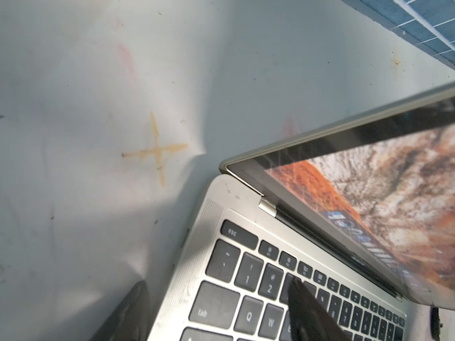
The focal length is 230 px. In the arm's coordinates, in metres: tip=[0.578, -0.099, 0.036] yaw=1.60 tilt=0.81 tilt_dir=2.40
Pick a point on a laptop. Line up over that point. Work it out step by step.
Laptop: at (397, 207)
Where the gripper would land: (201, 272)
Offset right in the image ≈ 0.066 m
Offset up in the image ≈ 0.029 m
Image right, in the arm's axes = (cos(yaw), sin(yaw)) = (cos(1.60), sin(1.60)) = (-0.029, 1.000)
Image up, in the arm's axes = (-sin(yaw), cos(yaw)) = (-1.000, -0.029)
Move = offset right × image right + offset up × image up = 0.066 × (-0.029, 1.000) + 0.029 × (-1.000, -0.029) = (-0.031, 0.065) m
Target = tip + move = (0.578, -0.099) + (-0.031, 0.065) = (0.547, -0.034) m
Length of the move = √((-0.031)² + 0.065²) = 0.072 m
Lined up before moving (within 0.02 m)? 0.072 ≥ 0.02, so no
